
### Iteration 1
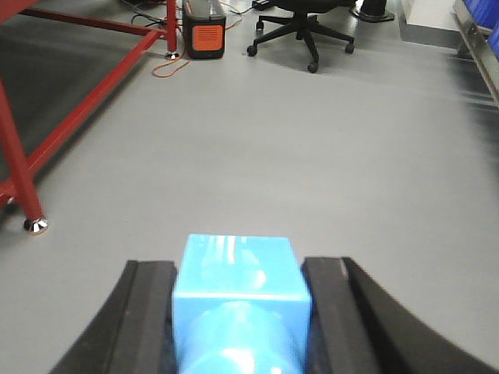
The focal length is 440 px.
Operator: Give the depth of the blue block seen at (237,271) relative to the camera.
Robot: roughly 0.10 metres

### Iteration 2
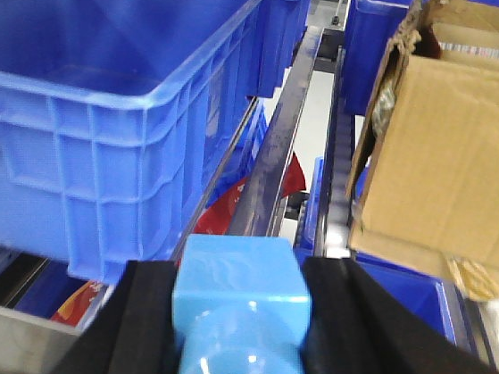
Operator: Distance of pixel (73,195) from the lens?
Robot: roughly 0.31 metres

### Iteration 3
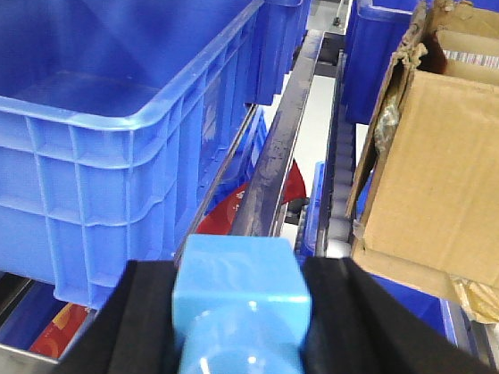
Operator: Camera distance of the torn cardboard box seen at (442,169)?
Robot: roughly 0.33 metres

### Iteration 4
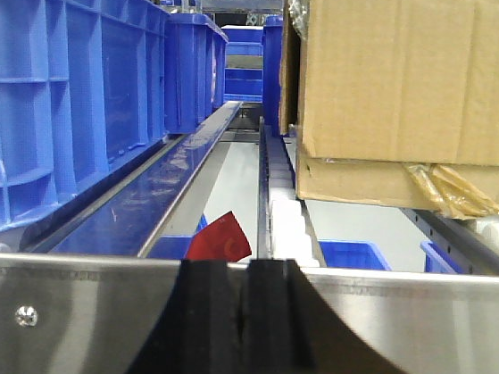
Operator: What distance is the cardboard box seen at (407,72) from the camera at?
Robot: roughly 0.30 metres
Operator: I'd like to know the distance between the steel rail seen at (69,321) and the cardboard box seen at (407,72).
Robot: roughly 0.25 metres
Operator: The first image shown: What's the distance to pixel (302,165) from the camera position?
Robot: roughly 1.90 metres
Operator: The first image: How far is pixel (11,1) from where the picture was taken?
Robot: roughly 1.12 metres
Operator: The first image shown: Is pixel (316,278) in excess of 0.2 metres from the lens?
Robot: no
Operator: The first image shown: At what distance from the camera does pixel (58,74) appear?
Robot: roughly 2.29 metres
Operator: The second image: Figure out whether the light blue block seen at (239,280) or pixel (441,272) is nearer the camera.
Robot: the light blue block seen at (239,280)
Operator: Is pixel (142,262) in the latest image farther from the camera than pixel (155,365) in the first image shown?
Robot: yes
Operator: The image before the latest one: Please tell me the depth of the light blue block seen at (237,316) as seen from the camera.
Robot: roughly 0.09 metres
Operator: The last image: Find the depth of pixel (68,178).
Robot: roughly 0.30 metres
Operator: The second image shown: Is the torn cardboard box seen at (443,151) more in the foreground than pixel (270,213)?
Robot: yes
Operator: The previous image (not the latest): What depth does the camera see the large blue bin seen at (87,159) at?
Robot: roughly 0.26 metres
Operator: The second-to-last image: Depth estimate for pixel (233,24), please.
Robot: roughly 0.46 metres
